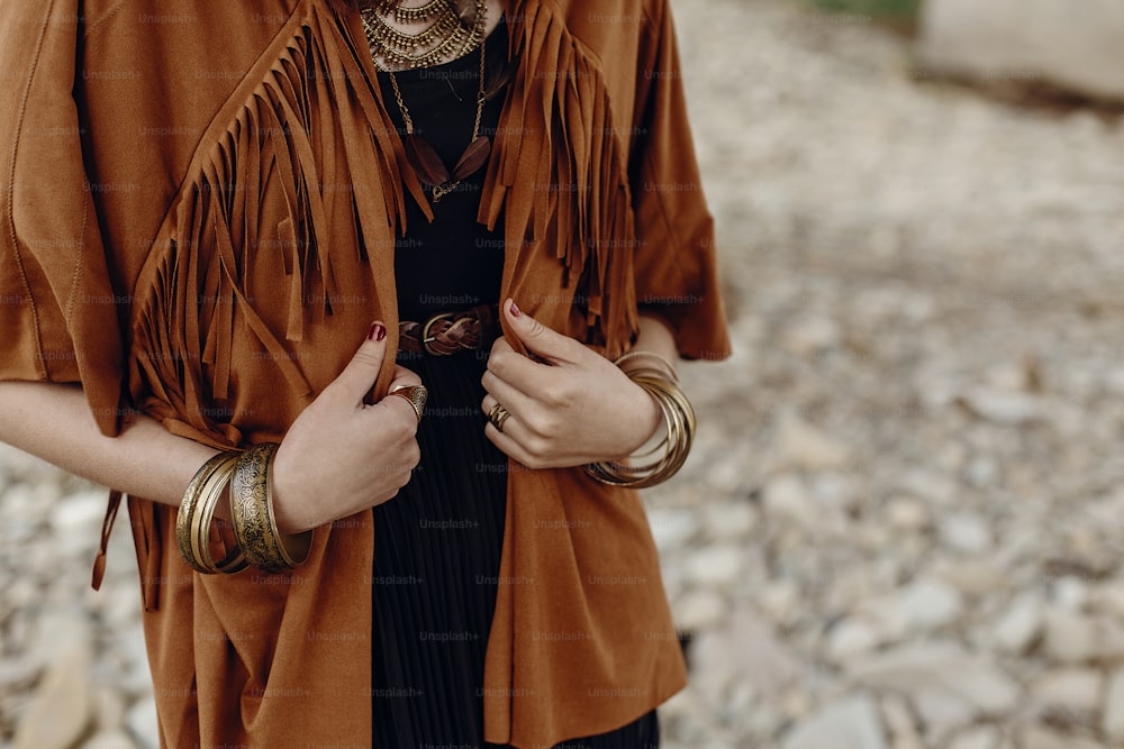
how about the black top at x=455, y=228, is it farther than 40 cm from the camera Yep.
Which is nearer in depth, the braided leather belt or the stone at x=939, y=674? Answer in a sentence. Of the braided leather belt and the stone at x=939, y=674, the one in front from the camera's view is the braided leather belt.
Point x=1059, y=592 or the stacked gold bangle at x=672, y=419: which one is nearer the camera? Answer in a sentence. The nearer to the camera, of point x=1059, y=592 and the stacked gold bangle at x=672, y=419, is the stacked gold bangle at x=672, y=419.
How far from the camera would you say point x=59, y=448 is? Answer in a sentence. The distance between the lens and point x=59, y=448 is 77.0 cm.
